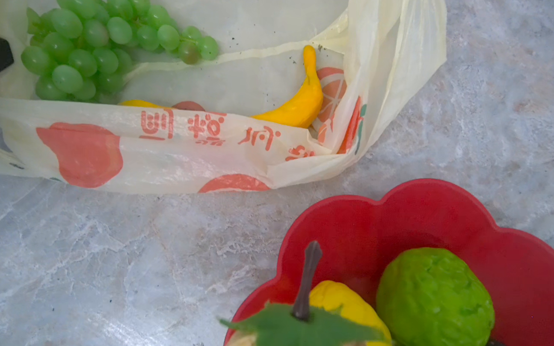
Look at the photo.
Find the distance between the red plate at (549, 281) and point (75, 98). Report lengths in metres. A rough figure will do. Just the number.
0.38

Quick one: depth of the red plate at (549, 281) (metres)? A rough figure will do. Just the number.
0.18

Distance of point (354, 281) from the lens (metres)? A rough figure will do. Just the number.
0.23

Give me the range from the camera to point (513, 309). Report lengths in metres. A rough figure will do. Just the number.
0.20

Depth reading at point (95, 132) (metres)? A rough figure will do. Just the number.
0.21

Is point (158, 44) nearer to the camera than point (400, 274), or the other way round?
point (400, 274)

